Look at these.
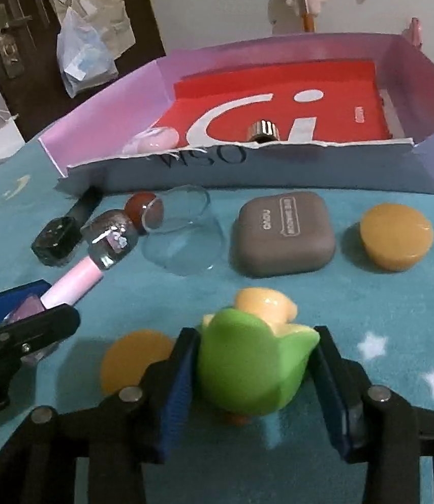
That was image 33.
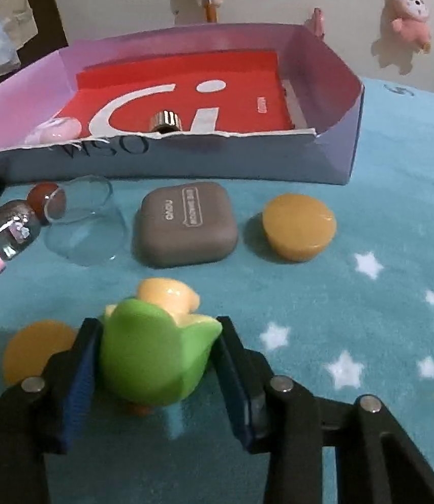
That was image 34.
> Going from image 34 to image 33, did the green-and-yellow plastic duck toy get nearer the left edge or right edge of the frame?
Right edge
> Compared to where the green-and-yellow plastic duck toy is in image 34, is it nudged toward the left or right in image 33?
Right
